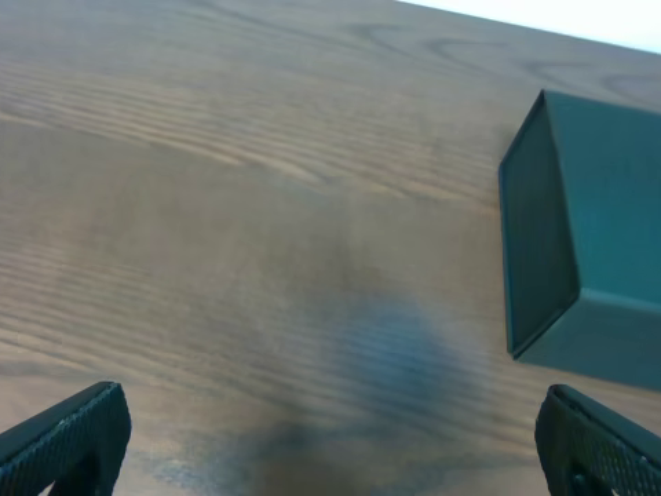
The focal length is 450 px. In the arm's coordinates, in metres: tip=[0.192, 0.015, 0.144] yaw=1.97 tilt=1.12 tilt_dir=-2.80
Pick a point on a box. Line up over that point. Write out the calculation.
Box: pixel (634, 185)
Spot straight below the gripper: below the image
Gap right in the image ≈ 0.187 m
Gap up in the image ≈ 0.161 m
Image right, in the arm's axes = (cos(yaw), sin(yaw)) = (cos(1.97), sin(1.97)) = (-0.389, 0.921)
Image up, in the arm's axes = (-sin(yaw), cos(yaw)) = (-0.921, -0.389)
Move = gap right × image right + gap up × image up = 0.187 × (-0.389, 0.921) + 0.161 × (-0.921, -0.389) = (-0.221, 0.110) m
New position = tip + move = (0.192, 0.015) + (-0.221, 0.110) = (-0.029, 0.125) m
Distance to move = √((-0.221)² + 0.110²) = 0.247 m
Lined up already (within 0.02 m)? 0.247 ≥ 0.02, so no
